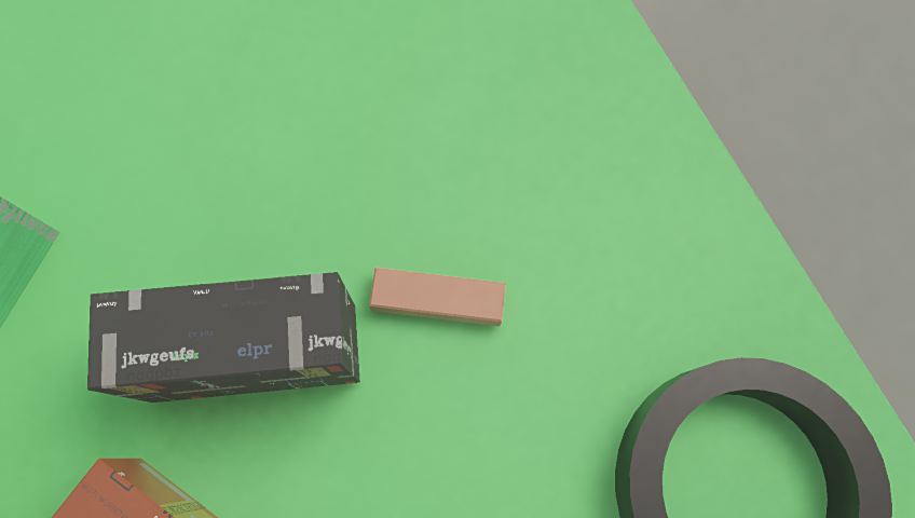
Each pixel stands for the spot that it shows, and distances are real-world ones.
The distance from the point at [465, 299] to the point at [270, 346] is 8.9 centimetres.
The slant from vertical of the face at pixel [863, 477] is 90°.
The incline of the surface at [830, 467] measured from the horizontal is 90°.
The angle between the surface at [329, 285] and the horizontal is 0°.
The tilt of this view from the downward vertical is 15°.
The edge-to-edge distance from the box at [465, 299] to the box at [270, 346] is 0.7 centimetres.
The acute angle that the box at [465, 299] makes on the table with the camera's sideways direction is 7°.
